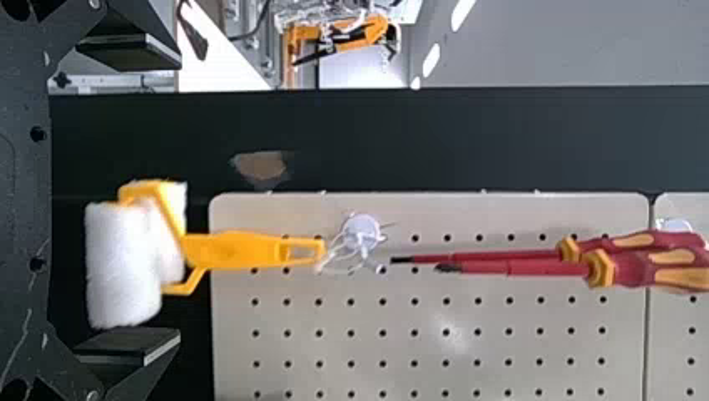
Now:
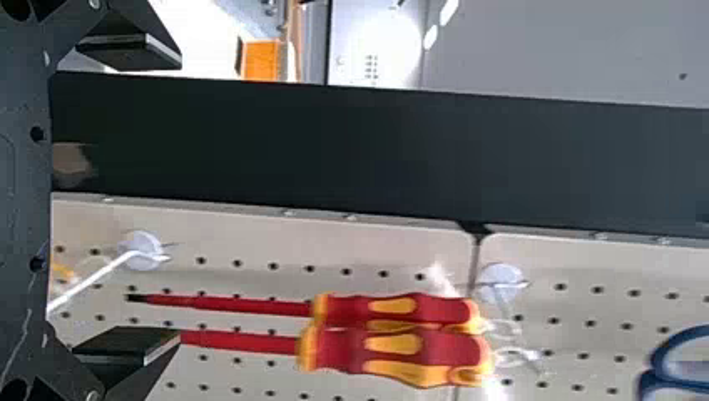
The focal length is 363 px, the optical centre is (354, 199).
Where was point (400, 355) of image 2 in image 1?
[680, 264]
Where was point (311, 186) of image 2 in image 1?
[490, 171]
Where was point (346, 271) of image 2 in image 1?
[543, 236]
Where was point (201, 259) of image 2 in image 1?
[415, 237]
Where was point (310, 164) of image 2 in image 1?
[488, 152]
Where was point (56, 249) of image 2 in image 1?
[282, 237]
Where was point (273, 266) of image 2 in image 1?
[479, 237]
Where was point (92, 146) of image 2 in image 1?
[289, 153]
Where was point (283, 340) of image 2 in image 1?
[576, 263]
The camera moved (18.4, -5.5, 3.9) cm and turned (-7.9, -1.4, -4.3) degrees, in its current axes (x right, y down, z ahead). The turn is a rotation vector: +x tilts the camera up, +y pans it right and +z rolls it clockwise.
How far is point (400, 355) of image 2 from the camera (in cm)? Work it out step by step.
Same point in image 1: (680, 264)
Lens distortion: small
Corrected for the turn = (680, 264) rotated by (7.9, 1.4, 4.3) degrees = (686, 239)
Parallax in x = 686 - 400 = 286 px
Pixels from centre = 686 - 354 = 332 px
Depth = (focal length * move right - pixels from centre * move ahead) / parallax = (363 * 18.4 - 332 * 3.9) / 286 = (6679.2 - 1294.8) / 286 = 5384.4 / 286 = 18.8 cm
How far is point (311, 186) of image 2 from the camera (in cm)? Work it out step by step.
Same point in image 1: (490, 171)
Lens distortion: small
Corrected for the turn = (490, 171) rotated by (7.9, 1.4, 4.3) degrees = (507, 130)
Parallax in x = 507 - 311 = 196 px
Pixels from centre = 507 - 354 = 153 px
Depth = (focal length * move right - pixels from centre * move ahead) / parallax = (363 * 18.4 - 153 * 3.9) / 196 = (6679.2 - 596.7) / 196 = 6082.5 / 196 = 31.0 cm
